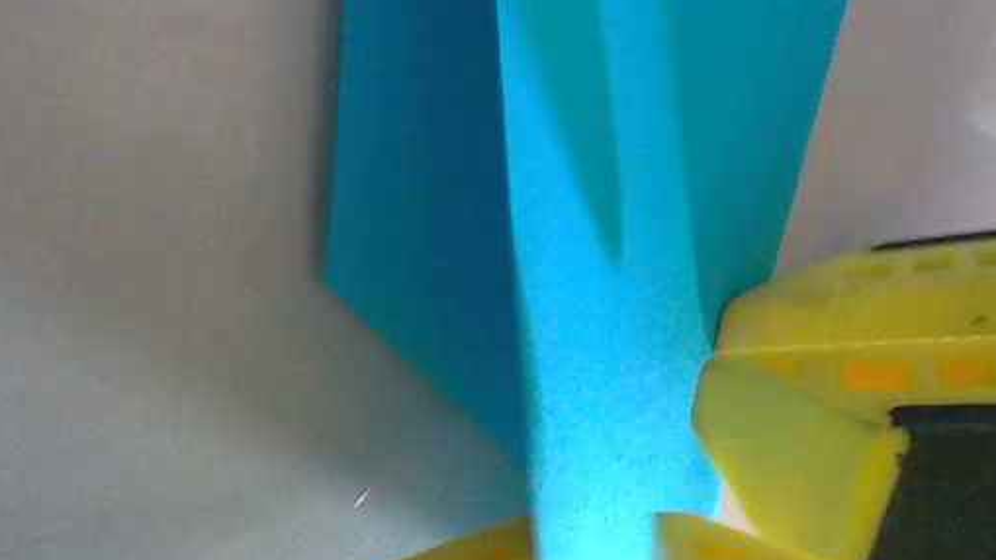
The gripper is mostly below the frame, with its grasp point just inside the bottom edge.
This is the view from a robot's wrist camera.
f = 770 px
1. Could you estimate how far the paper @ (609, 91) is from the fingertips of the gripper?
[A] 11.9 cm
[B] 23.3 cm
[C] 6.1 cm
C
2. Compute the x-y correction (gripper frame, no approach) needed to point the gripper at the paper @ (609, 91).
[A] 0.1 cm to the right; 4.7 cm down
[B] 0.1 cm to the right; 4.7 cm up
B
